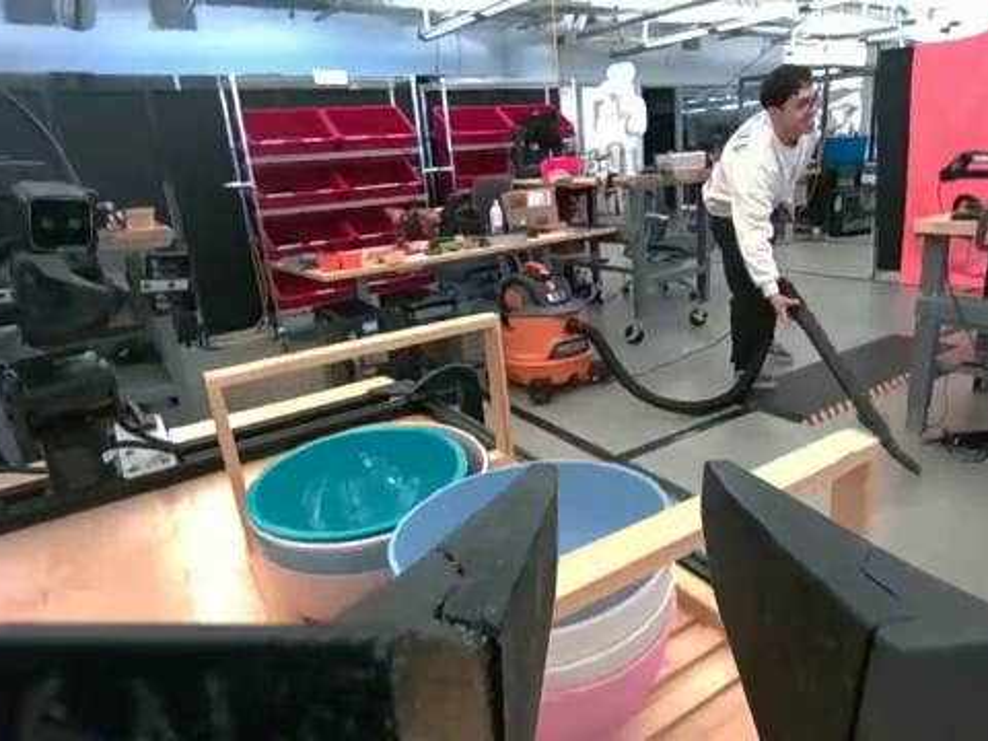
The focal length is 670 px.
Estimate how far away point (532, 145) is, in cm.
464.6
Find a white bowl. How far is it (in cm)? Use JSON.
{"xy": [581, 639], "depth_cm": 29.1}
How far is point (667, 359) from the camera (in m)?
3.56
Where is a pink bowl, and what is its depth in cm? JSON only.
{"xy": [589, 711], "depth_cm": 30.8}
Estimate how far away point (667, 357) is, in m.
3.60
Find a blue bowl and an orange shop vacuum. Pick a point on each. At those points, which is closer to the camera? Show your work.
Blue bowl: at (334, 495), depth ~ 50.4 cm
Orange shop vacuum: at (552, 361), depth ~ 317.8 cm
Comparison: 50.4 < 317.8
Closer to the camera: blue bowl
